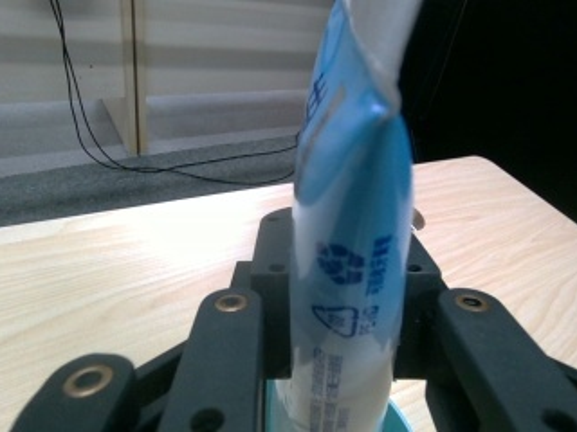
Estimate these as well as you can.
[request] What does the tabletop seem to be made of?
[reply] Light wood
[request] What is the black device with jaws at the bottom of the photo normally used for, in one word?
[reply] Gripping
[request] Looking at this photo, what's the depth of the spot seen at (352, 270) (centimetres)? Format: JSON
[reply] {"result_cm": 5.9}
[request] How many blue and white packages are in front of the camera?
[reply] One
